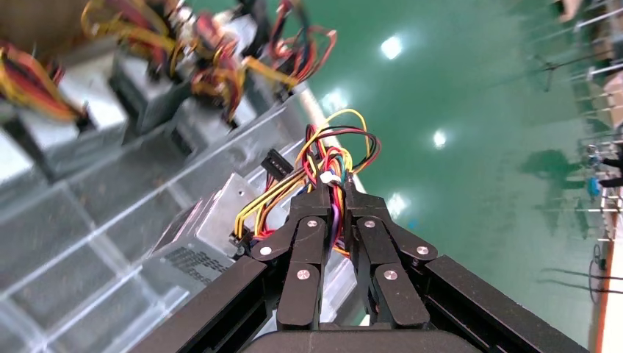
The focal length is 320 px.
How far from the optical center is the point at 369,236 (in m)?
0.11

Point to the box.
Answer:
(195, 239)

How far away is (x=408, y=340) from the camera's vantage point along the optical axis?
0.07 m
